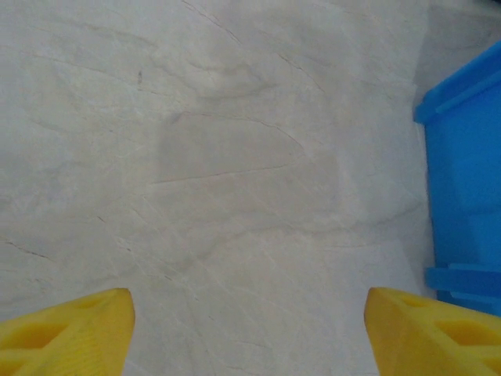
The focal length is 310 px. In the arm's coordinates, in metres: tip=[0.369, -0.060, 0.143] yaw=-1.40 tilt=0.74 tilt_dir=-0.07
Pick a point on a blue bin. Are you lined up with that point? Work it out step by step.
Blue bin: pixel (458, 113)
Spot straight below the gripper: (209, 285)
Offset right in the image ≈ 0.183 m
Offset up in the image ≈ 0.125 m
Image right, in the arm's axes = (cos(yaw), sin(yaw)) = (cos(-1.40), sin(-1.40)) = (0.170, -0.985)
Image up, in the arm's axes = (-sin(yaw), cos(yaw)) = (0.985, 0.170)
Move = offset right × image right + offset up × image up = 0.183 × (0.170, -0.985) + 0.125 × (0.985, 0.170) = (0.154, -0.159) m
Goal = tip + move = (0.369, -0.060) + (0.154, -0.159) = (0.523, -0.219) m
Distance to move = √(0.154² + (-0.159)²) = 0.221 m
Lined up (within 0.02 m)? 0.221 ≥ 0.02, so no
